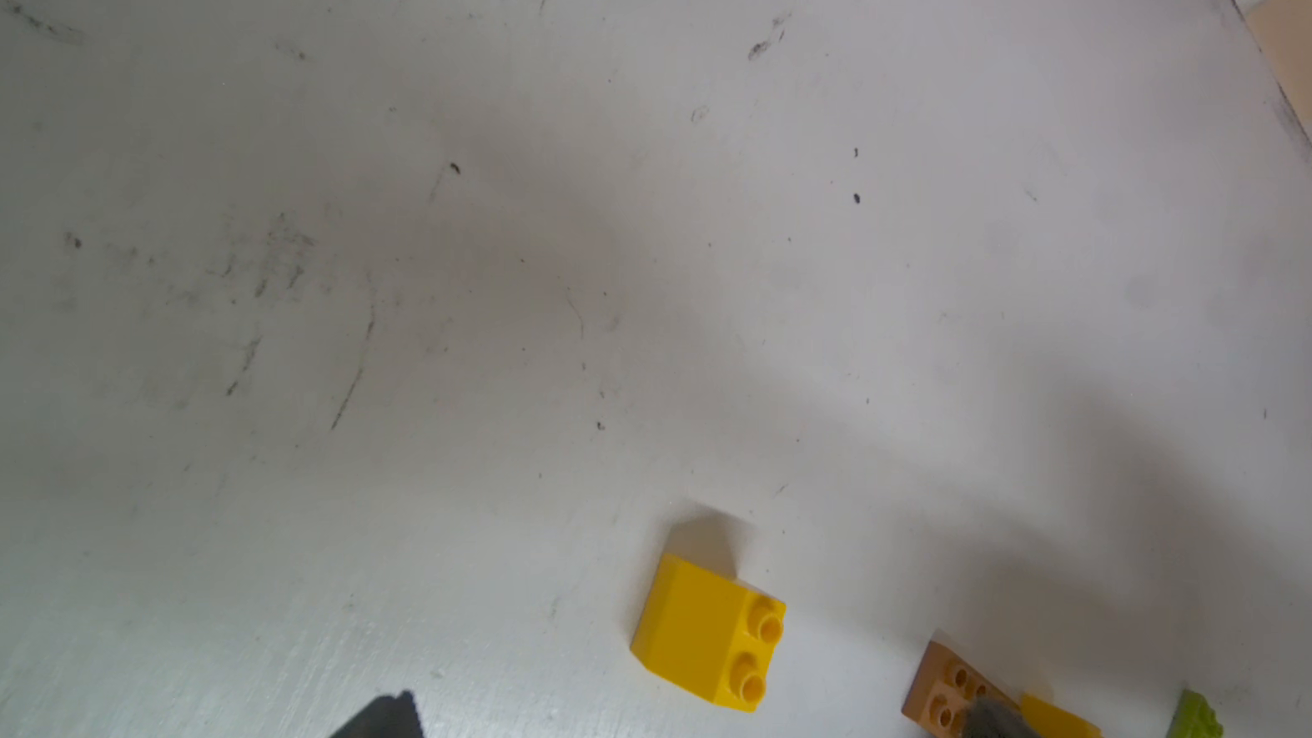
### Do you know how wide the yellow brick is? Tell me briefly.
The yellow brick is approximately 4.1 centimetres in width.

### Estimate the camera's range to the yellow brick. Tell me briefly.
The camera is separated from the yellow brick by 16.4 centimetres.

